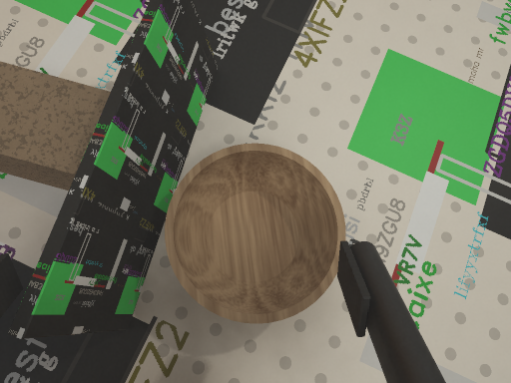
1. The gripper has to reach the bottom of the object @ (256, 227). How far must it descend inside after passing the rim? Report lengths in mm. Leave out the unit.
24
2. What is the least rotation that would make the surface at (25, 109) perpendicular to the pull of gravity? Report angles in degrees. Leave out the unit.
0
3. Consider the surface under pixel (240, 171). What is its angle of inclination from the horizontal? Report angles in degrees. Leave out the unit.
56
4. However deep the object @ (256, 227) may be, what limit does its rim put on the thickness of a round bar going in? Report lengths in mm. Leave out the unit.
77
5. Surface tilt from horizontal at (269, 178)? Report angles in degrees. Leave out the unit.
52
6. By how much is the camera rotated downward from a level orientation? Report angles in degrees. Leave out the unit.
74
